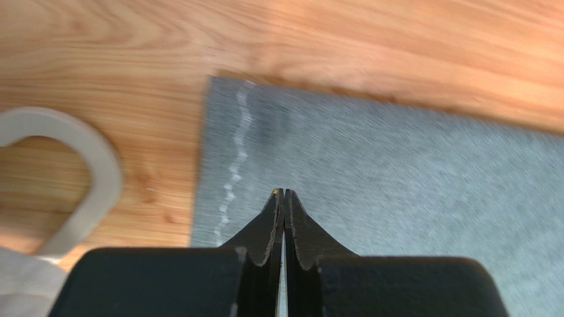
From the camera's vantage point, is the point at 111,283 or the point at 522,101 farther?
the point at 522,101

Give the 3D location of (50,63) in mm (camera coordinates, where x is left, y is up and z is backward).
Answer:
(131, 54, -157)

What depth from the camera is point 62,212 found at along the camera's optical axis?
200mm

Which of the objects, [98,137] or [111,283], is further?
[98,137]

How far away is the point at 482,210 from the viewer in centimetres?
22.1

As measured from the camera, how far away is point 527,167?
0.206 meters

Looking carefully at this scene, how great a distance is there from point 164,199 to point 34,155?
8.3 cm

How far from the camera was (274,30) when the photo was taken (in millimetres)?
156

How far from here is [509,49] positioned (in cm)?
16.7

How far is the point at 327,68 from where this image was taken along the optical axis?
0.166m

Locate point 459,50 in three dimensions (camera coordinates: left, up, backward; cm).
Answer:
(-10.2, 6.5, -16.6)

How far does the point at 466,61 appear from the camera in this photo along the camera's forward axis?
0.169 m

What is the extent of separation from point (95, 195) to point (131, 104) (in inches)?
2.73

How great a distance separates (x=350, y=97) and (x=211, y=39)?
8.7cm

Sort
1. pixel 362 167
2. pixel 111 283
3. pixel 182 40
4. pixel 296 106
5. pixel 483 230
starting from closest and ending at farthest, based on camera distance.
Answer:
pixel 111 283, pixel 182 40, pixel 296 106, pixel 362 167, pixel 483 230

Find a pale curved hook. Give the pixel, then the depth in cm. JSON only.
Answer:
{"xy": [106, 169], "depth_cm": 17.9}

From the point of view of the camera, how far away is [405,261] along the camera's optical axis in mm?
32

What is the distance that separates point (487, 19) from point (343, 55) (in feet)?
0.270
